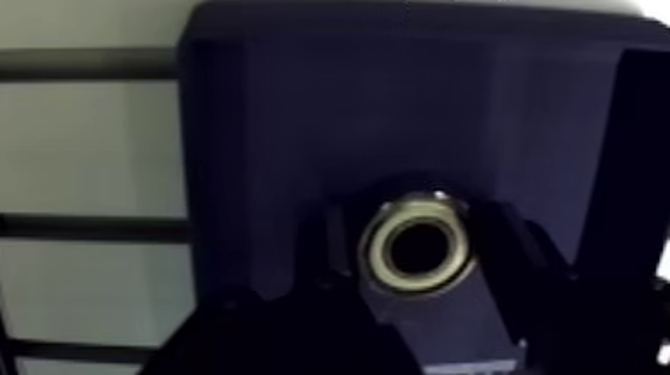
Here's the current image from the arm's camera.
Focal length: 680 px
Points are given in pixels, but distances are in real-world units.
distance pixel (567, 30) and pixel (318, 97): 6.3 cm
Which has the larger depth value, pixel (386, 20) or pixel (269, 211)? pixel (269, 211)
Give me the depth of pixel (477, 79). 16.9 cm
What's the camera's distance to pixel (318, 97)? 16.7 cm
